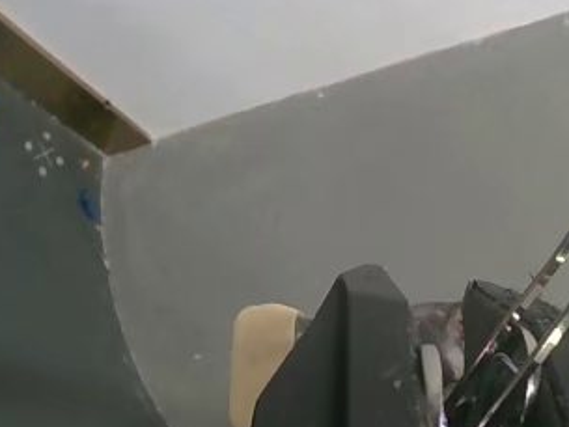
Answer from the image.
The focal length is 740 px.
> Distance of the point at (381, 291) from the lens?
~78 mm
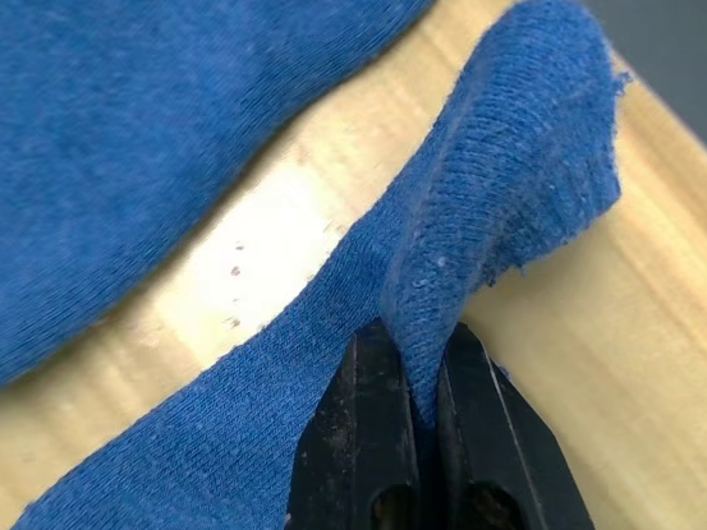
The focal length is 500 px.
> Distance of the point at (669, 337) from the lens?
~102 mm
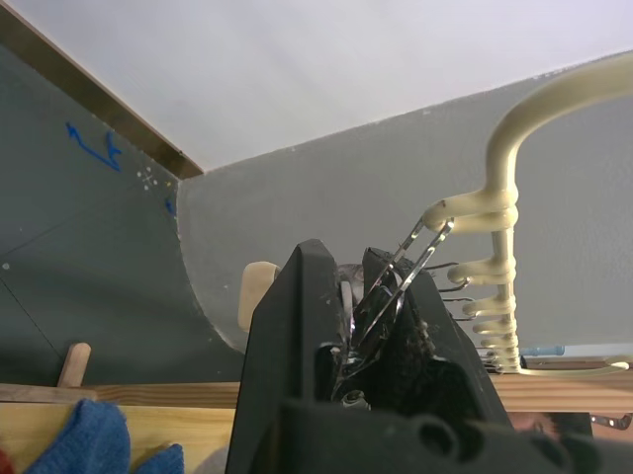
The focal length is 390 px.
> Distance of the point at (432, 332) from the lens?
~66 mm
